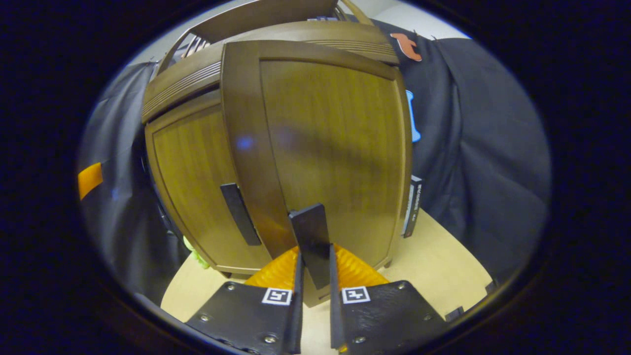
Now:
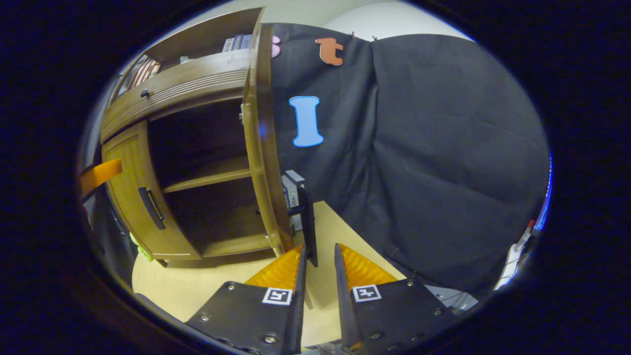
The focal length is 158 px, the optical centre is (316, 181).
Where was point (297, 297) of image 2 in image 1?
on the gripper
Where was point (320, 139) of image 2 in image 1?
[418, 136]
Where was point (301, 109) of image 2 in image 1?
hidden
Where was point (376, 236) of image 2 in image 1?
hidden
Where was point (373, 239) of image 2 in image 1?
hidden
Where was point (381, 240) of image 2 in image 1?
hidden
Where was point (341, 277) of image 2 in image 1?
on the gripper
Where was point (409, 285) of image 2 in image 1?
on the gripper
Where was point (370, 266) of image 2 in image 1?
on the gripper
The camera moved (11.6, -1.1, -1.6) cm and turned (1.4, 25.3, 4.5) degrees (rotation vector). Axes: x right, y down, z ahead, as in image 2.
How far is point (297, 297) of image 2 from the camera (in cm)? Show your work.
Match in image 1: it moves with the camera, so can't triangulate
Depth by eye ≈ 6.2 cm
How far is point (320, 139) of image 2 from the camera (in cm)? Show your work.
Match in image 1: (418, 136)
Lens distortion: too large to triangulate
Depth by eye ≈ 78.5 cm
